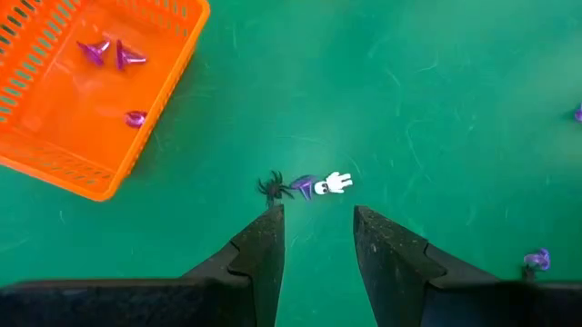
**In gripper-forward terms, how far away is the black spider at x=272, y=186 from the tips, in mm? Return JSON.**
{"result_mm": 144}

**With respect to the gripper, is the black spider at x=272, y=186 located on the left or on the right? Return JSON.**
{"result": "left"}

